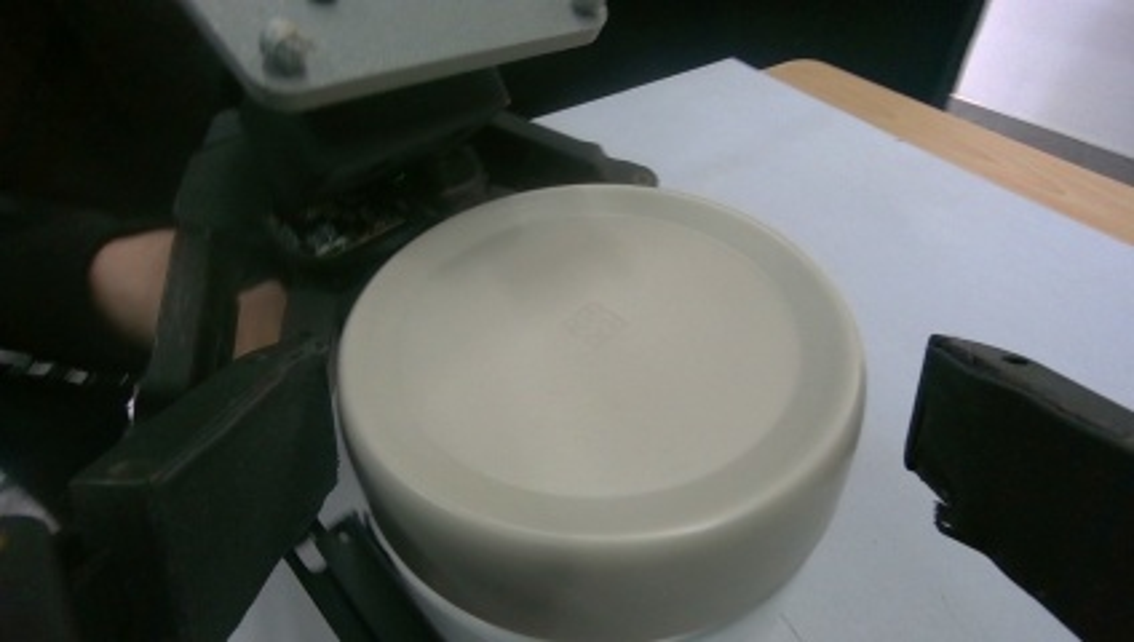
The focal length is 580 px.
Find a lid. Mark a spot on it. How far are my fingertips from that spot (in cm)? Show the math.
Where the fingertips would meet: pixel (612, 354), depth ~ 11.2 cm
Lid: pixel (589, 351), depth ~ 8.3 cm
Forward = object depth - fingertip depth = 8.3 - 11.2 = -2.9 cm
Right of the fingertips ~ -0.5 cm
Down from the fingertips ~ -0.2 cm
Total distance = sqrt(forward**2 + right**2 + down**2) = sqrt((-2.9)**2 + (-0.5)**2 + (-0.2)**2) = 2.9 cm
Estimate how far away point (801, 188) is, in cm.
39.5
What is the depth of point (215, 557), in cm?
6.4
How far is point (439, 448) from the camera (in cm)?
7.2
